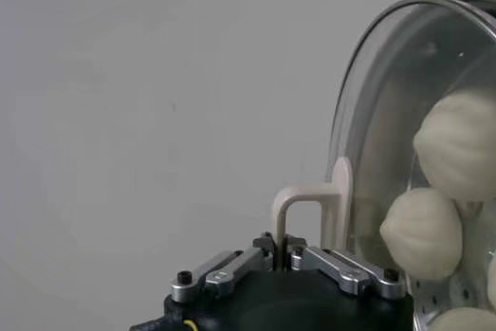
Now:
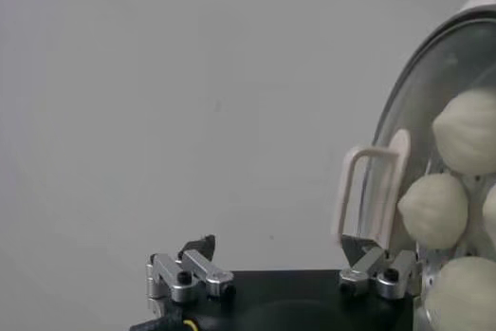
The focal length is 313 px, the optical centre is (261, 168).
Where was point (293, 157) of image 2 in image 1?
[265, 157]
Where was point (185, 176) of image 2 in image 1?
[148, 192]
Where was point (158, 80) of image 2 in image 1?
[101, 85]
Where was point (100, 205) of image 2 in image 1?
[59, 233]
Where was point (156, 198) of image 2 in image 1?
[120, 219]
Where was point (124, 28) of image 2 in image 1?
[52, 28]
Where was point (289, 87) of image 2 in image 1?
[252, 78]
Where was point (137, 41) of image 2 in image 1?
[69, 42]
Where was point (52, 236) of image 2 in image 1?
[12, 272]
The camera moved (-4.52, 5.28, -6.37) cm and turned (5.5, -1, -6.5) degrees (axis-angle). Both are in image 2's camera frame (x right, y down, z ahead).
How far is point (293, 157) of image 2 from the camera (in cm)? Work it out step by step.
Match in image 1: (265, 157)
Lens distortion: small
Corrected for the turn = (265, 157) rotated by (-5.5, 1, 6.5) degrees = (270, 188)
Shift in y = 188 - 157 = 31 px
Pixels from centre = 188 - 168 = 20 px
Depth = (focal length · move down - pixels from centre · move ahead) / shift = (313 · 5.28 - 20 · (-6.37)) / 31 = (1652.64 - (-127.4)) / 31 = 1780.04 / 31 = 57.4 cm
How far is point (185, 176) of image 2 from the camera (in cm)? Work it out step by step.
Match in image 1: (148, 192)
Lens distortion: small
Corrected for the turn = (148, 192) rotated by (-5.5, 1, 6.5) degrees = (149, 209)
Shift in x = 149 - 185 = -36 px
Pixels from centre = 149 - 261 = -112 px
Depth = (focal length · move right - pixels from centre · move ahead) / shift = (313 · (-4.52) - (-112) · (-6.37)) / (-36) = (-1414.76 - 713.44) / (-36) = -2128.2 / (-36) = 59.1 cm
